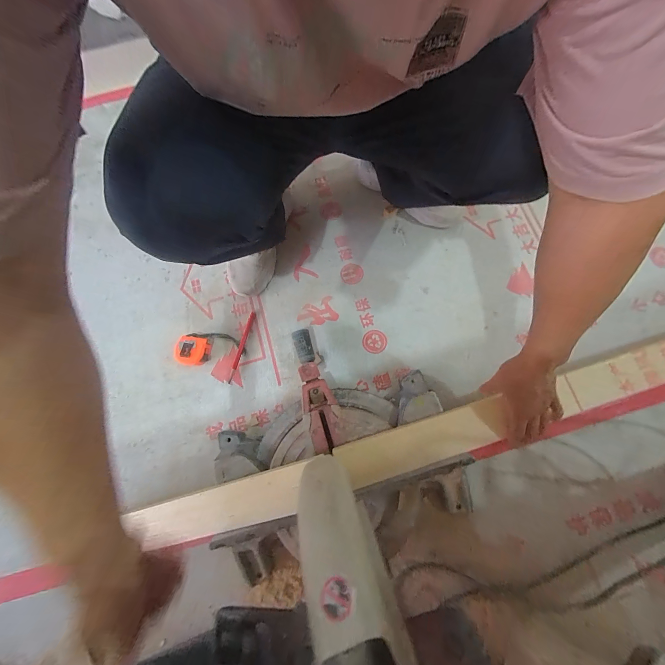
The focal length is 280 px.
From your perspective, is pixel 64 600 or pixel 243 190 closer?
pixel 243 190

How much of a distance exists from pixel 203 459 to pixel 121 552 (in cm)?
33.9

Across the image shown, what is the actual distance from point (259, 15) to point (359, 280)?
499mm

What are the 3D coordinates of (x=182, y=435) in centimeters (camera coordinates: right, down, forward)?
(-31.3, 21.5, 58.8)

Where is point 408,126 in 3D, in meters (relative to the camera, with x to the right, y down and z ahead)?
(0.099, -0.266, 0.364)

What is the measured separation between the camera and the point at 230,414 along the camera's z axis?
0.597m

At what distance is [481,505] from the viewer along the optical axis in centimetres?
54.6

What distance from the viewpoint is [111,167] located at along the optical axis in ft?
0.857

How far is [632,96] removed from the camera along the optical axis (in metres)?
0.189

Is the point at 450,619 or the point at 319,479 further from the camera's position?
the point at 450,619

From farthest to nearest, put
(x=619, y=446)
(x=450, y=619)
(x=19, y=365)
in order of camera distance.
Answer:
(x=619, y=446) > (x=450, y=619) > (x=19, y=365)

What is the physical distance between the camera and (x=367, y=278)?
659mm

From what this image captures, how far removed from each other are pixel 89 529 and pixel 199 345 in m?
0.392

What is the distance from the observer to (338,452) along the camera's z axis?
0.481m

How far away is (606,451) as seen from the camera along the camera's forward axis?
560 millimetres

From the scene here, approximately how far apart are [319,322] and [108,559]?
1.584 ft

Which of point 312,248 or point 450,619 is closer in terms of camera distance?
point 450,619

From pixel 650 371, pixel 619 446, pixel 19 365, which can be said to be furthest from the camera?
pixel 619 446

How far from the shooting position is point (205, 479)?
0.570 m

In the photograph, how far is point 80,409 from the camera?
218 millimetres

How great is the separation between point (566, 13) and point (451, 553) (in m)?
0.715

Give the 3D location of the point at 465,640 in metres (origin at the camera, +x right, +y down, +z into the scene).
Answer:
(0.160, 0.372, 0.341)

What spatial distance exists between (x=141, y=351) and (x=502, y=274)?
0.834m
